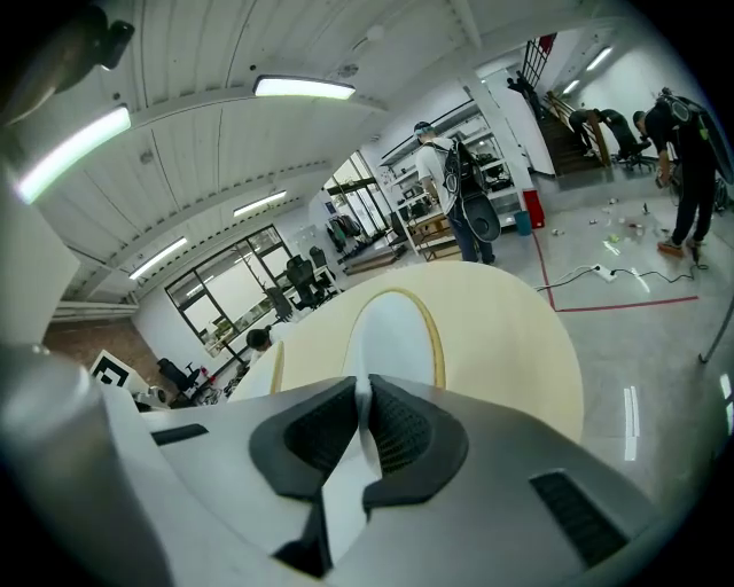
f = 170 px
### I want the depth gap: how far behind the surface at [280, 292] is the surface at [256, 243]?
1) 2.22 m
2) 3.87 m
1

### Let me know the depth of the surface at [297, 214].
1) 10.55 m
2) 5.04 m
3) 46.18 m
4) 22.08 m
2

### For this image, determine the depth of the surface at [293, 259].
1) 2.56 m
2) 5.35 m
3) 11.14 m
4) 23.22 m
1

